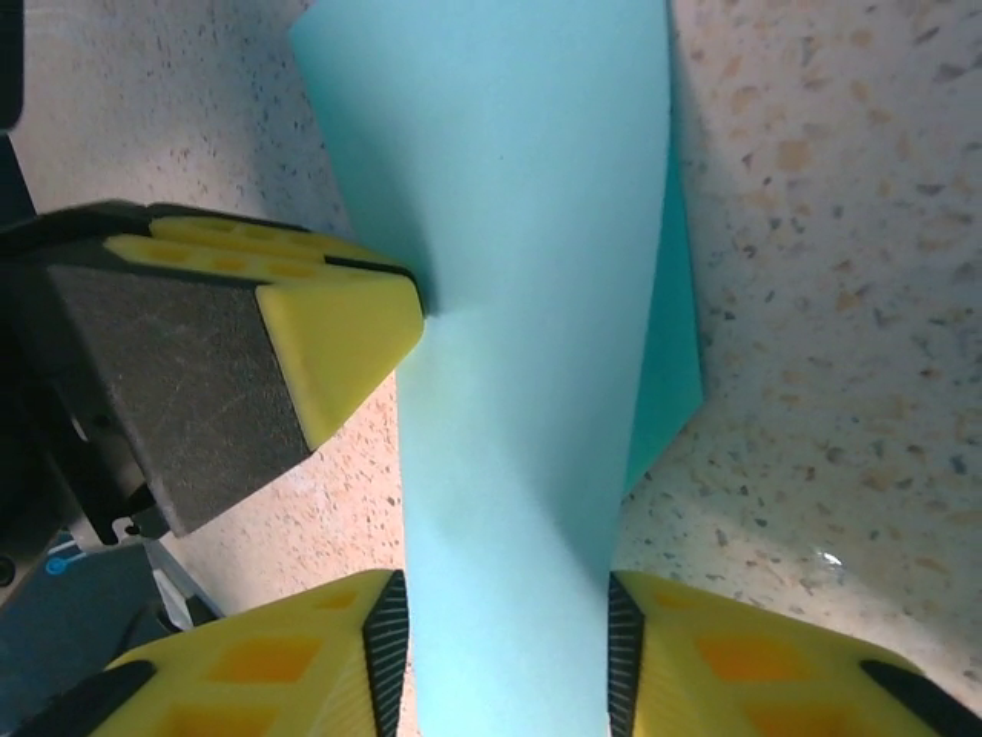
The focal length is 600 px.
### how far forward must the claw go to be level with the paper at (496, 131)
Answer in a sentence.
The along-axis distance from the fingertips to the paper at (496, 131) works out to 0.057 m.

### Is the pointing axis of your fingers within 0.034 m of the paper at (496, 131)? True or false?
false

